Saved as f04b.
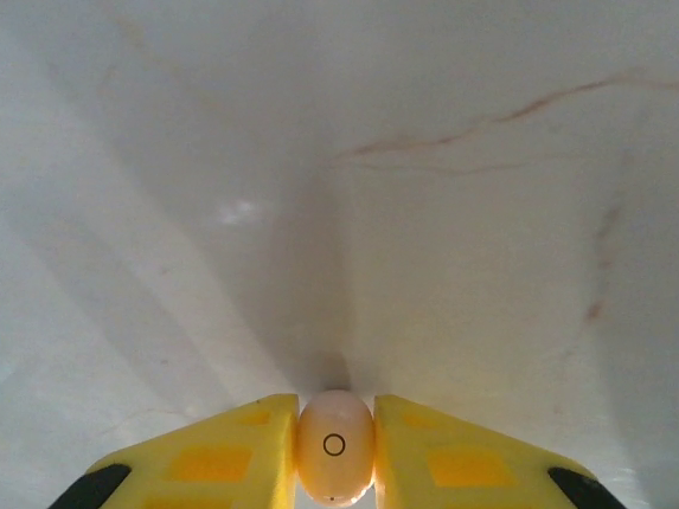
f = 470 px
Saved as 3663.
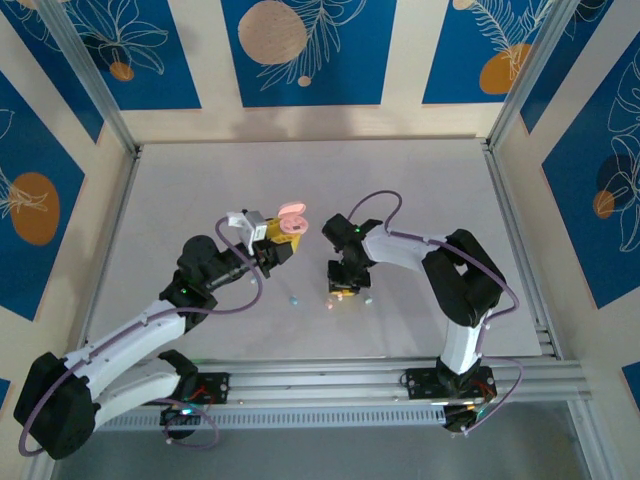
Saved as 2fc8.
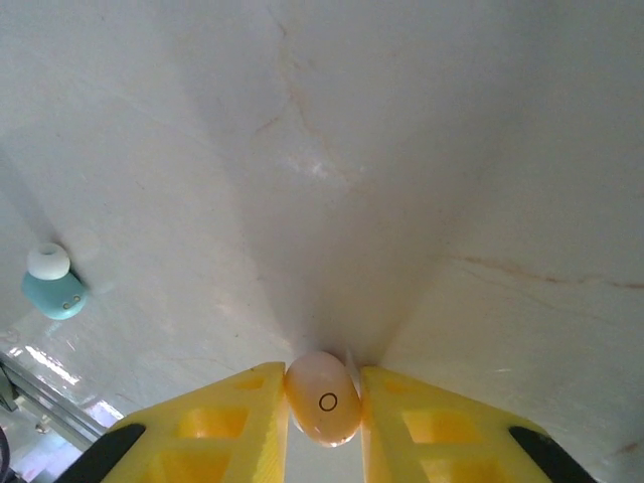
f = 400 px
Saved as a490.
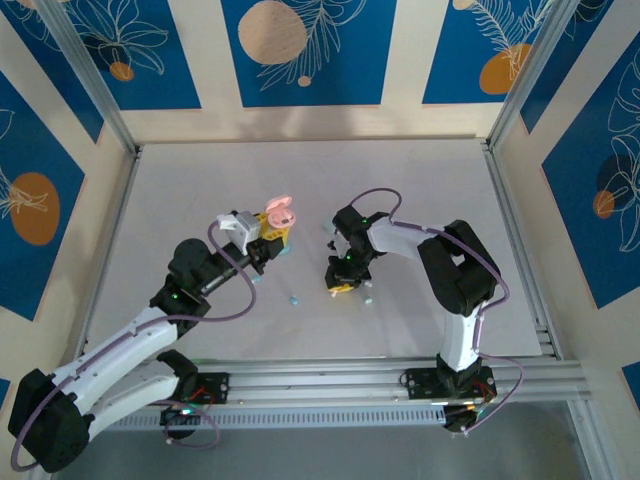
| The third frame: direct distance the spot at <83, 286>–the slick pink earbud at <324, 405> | 10 centimeters |
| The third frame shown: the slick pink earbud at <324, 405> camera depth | 8 centimeters |
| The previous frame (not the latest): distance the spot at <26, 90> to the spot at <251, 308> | 8 centimeters |
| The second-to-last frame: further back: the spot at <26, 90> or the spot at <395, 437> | The spot at <26, 90> |
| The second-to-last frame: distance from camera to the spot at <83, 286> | 14 centimeters |
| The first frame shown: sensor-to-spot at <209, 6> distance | 6 centimeters |
